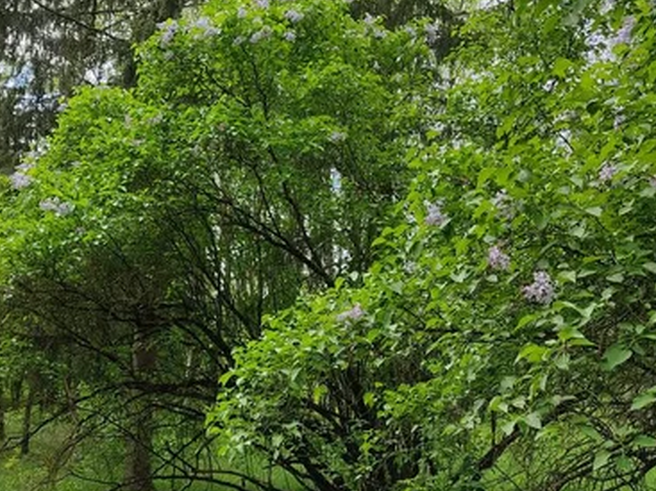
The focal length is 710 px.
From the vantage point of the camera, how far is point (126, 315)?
666 cm

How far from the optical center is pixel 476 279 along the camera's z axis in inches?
117

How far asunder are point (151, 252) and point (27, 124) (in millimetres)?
6575

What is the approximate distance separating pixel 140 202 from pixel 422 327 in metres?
3.12

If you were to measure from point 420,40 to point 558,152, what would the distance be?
185 inches

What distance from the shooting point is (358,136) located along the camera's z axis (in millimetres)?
6823

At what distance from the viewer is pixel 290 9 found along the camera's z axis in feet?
20.8

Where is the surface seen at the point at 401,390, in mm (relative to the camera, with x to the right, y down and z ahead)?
(418, 843, 4171)

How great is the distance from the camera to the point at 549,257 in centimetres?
285

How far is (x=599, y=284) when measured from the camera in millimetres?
2688

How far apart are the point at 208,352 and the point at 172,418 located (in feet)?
2.76

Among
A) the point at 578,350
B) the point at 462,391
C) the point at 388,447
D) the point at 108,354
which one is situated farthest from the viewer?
the point at 108,354

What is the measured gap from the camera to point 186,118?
6.09 metres

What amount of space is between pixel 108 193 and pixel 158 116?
816 mm

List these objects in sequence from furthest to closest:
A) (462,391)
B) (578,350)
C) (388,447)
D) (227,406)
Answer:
(388,447) > (227,406) > (462,391) > (578,350)

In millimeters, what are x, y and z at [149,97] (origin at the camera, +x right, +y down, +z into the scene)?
(-1777, -1475, 6910)

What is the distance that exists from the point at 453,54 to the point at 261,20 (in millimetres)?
1966

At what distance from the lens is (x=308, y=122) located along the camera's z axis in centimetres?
600

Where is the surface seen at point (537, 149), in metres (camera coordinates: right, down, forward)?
(0.89, -0.41, 3.17)

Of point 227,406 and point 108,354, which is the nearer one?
point 227,406

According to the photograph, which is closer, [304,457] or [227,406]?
[227,406]

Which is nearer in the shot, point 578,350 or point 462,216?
point 578,350

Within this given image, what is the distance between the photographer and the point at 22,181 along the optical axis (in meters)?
6.26
